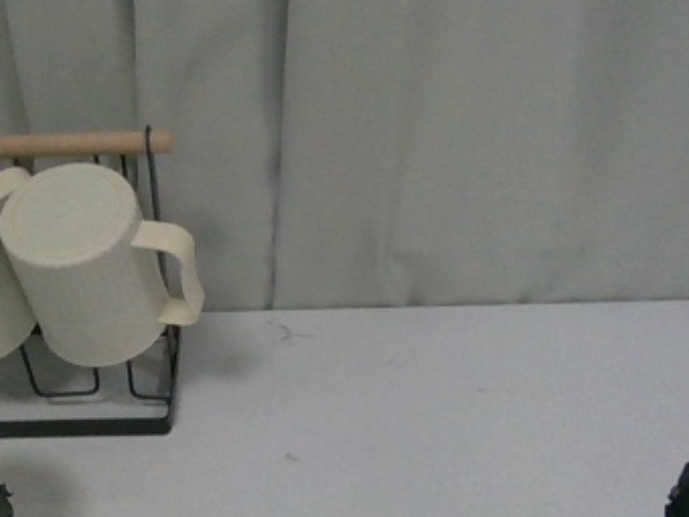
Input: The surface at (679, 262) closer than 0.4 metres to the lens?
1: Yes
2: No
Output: 2
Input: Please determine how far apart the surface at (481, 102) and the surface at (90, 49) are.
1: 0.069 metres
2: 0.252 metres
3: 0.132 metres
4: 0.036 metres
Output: 2
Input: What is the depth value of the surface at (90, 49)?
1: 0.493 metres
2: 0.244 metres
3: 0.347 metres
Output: 1
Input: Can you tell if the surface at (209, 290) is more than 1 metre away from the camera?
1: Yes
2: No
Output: 2
